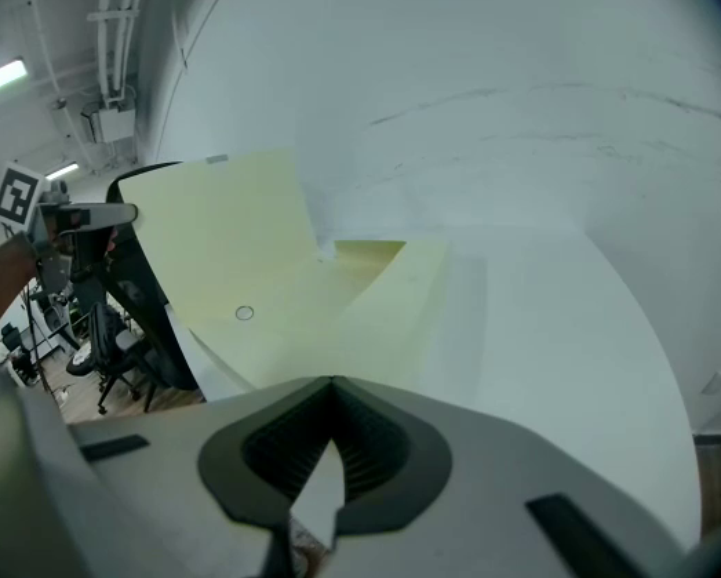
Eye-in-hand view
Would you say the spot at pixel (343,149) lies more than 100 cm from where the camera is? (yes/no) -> no
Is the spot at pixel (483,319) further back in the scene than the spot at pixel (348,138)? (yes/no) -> no
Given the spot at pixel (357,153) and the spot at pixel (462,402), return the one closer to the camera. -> spot at pixel (462,402)
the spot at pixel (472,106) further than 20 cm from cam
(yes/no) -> yes
